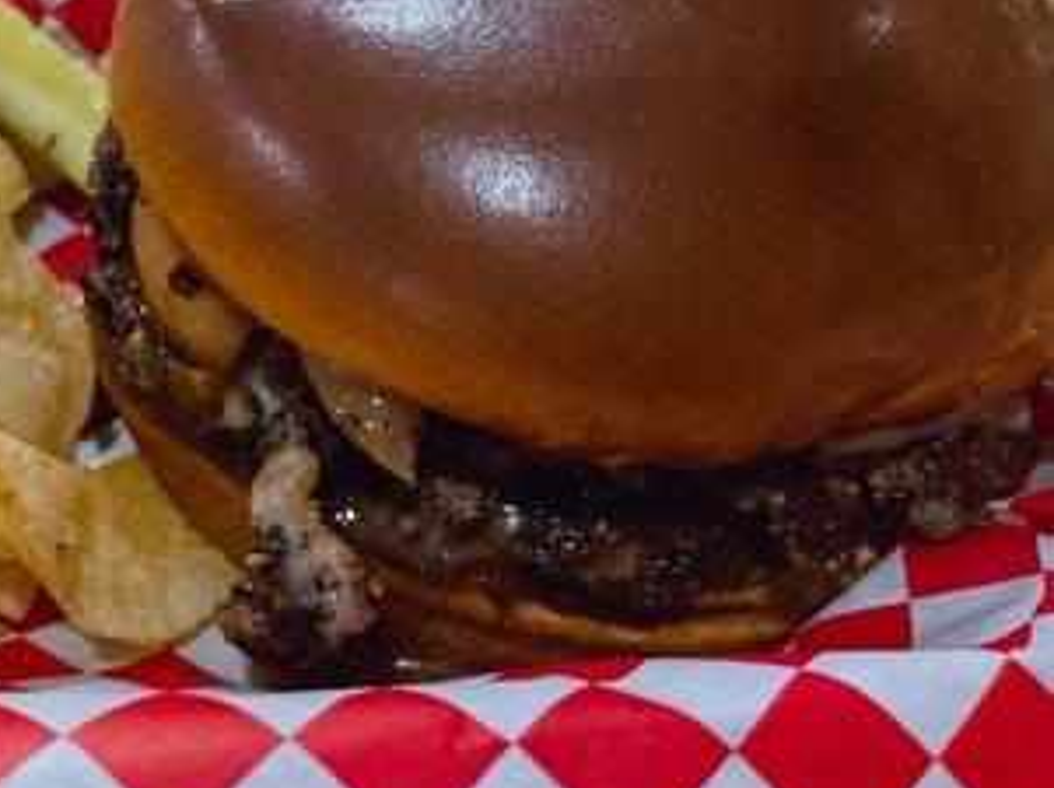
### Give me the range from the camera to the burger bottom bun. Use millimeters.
379 mm

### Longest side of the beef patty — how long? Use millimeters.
97 mm

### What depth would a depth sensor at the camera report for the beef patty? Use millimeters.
374 mm

